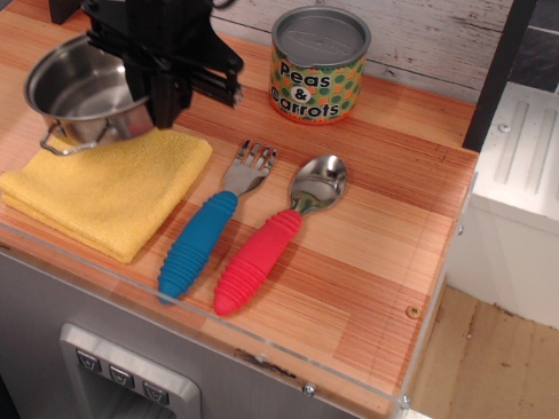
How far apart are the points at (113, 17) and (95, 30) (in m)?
0.024
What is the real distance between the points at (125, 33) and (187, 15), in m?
0.037
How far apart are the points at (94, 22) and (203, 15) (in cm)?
6.5
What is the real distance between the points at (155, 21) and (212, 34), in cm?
3.6
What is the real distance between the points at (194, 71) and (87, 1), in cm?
7.4
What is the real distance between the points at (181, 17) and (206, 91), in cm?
4.5
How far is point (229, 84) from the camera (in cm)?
37.6
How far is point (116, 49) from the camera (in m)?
0.407
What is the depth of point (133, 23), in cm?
37.0
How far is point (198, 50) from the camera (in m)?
0.372
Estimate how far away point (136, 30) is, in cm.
37.3
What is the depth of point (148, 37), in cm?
37.2
